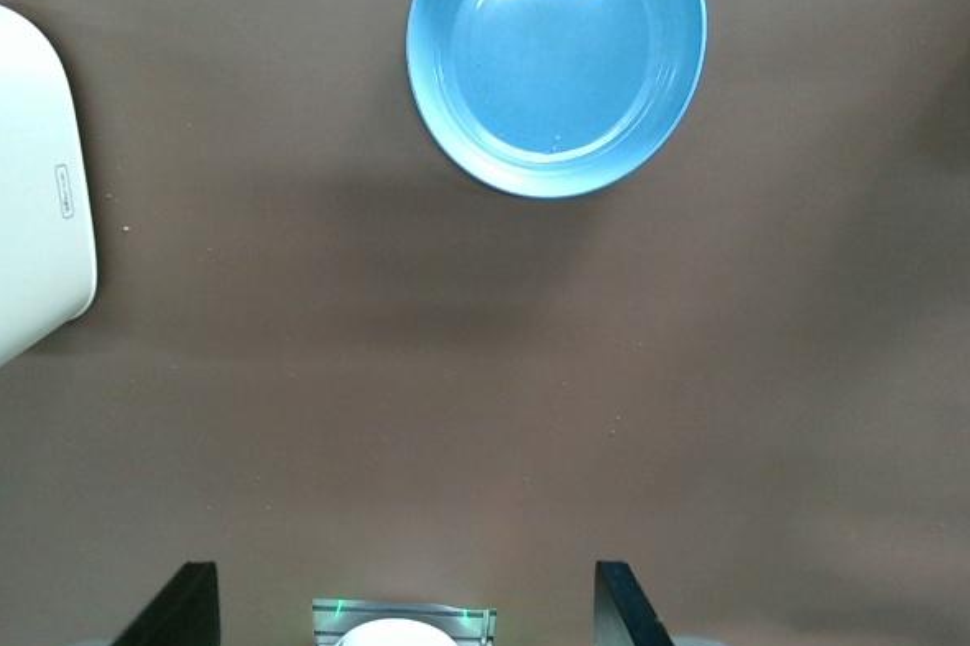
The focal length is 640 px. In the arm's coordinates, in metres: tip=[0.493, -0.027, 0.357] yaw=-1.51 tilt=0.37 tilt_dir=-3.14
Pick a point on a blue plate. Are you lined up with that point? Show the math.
Blue plate: at (554, 46)
Going straight down, the gripper lands at: (443, 203)
Gap right in the image ≈ 0.080 m
Gap up in the image ≈ 0.109 m
Image right, in the arm's axes = (cos(yaw), sin(yaw)) = (cos(-1.51), sin(-1.51)) = (0.061, -0.998)
Image up, in the arm's axes = (-sin(yaw), cos(yaw)) = (0.998, 0.061)
Move = gap right * image right + gap up * image up = 0.080 * (0.061, -0.998) + 0.109 * (0.998, 0.061) = (0.114, -0.073) m
Target = tip + move = (0.493, -0.027) + (0.114, -0.073) = (0.607, -0.100) m
Distance to move = sqrt(0.114^2 + (-0.073)^2) = 0.135 m
Lined up (within 0.02 m)? 0.135 >= 0.02, so no
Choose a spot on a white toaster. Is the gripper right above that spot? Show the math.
White toaster: at (7, 253)
Going straight down, the gripper lands at: (443, 203)
Gap right in the image ≈ -0.269 m
Gap up in the image ≈ 0.004 m
Image right, in the arm's axes = (cos(yaw), sin(yaw)) = (cos(-1.51), sin(-1.51)) = (0.061, -0.998)
Image up, in the arm's axes = (-sin(yaw), cos(yaw)) = (0.998, 0.061)
Move = gap right * image right + gap up * image up = -0.269 * (0.061, -0.998) + 0.004 * (0.998, 0.061) = (-0.012, 0.269) m
Target = tip + move = (0.493, -0.027) + (-0.012, 0.269) = (0.481, 0.242) m
Distance to move = sqrt((-0.012)^2 + 0.269^2) = 0.269 m
Lined up (within 0.02 m)? 0.269 >= 0.02, so no
